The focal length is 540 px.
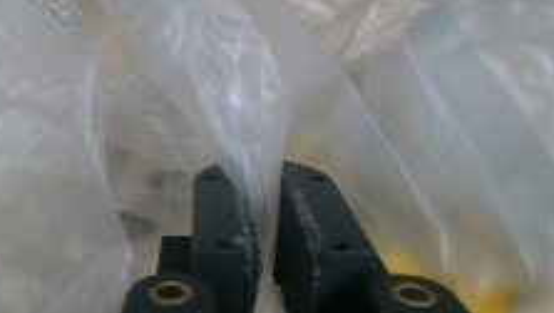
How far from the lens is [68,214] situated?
5.40 inches

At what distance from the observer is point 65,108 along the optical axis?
0.149 metres

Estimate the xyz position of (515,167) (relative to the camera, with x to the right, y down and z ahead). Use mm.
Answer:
(61, 3, 148)

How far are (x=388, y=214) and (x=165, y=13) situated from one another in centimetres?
7.9

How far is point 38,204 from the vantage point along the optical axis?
13.4 cm

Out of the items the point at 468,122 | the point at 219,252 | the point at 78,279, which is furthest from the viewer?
the point at 468,122

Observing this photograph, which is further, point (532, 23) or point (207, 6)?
point (532, 23)

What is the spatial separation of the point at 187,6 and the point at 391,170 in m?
0.068

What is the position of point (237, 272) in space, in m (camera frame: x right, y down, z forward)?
(-0.006, 0.017, 0.080)

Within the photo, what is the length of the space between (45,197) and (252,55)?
65 millimetres

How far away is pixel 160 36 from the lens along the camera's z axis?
139mm

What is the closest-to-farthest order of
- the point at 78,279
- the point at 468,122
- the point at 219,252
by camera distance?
1. the point at 219,252
2. the point at 78,279
3. the point at 468,122

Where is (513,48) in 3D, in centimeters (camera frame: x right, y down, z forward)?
(6.9, -3.2, 17.0)

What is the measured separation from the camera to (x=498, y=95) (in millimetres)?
160

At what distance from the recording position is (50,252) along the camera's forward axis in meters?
0.131

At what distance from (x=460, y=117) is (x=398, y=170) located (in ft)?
0.082

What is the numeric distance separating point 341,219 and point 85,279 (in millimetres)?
77

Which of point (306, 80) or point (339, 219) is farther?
point (306, 80)

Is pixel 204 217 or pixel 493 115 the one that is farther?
pixel 493 115

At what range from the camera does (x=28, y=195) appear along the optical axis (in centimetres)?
13.4

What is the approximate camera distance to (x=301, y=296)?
83mm

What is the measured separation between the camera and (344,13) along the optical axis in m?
0.170

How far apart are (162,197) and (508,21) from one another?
0.117 meters
